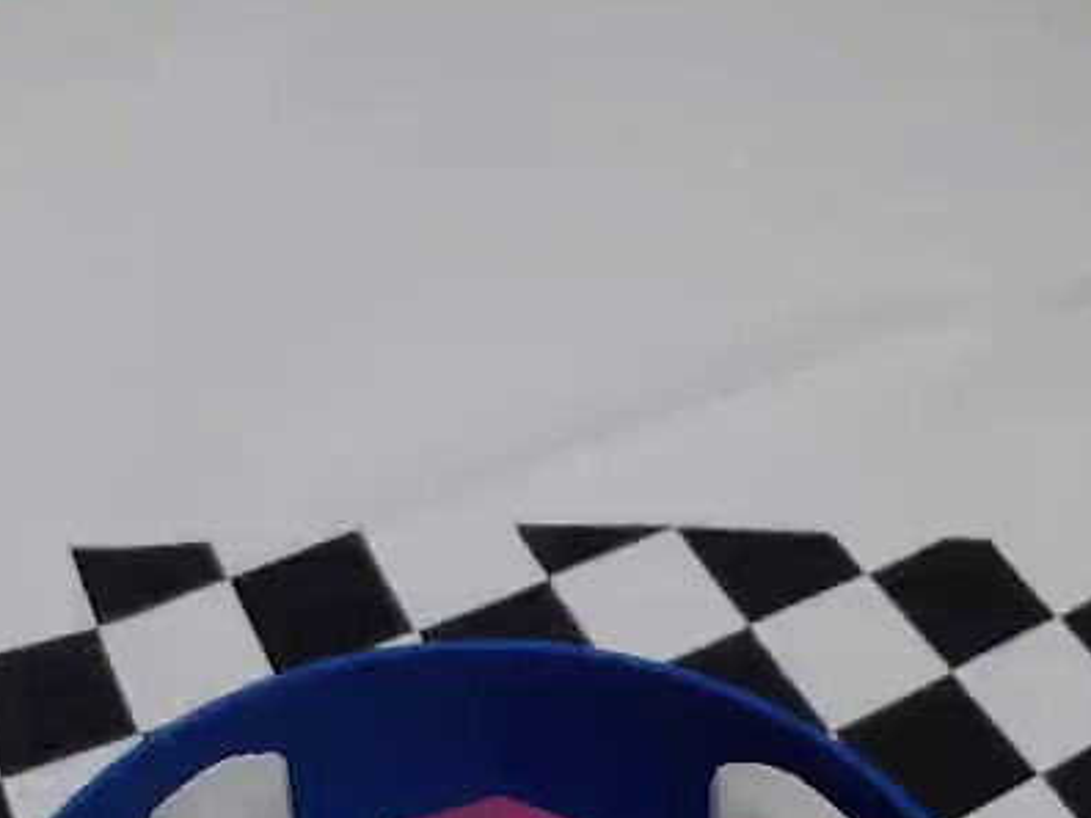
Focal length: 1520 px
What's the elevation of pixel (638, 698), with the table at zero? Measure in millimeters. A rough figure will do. 35
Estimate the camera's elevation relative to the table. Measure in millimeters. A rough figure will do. 157
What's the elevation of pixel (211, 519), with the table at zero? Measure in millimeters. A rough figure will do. 0
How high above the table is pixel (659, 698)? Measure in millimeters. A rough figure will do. 36
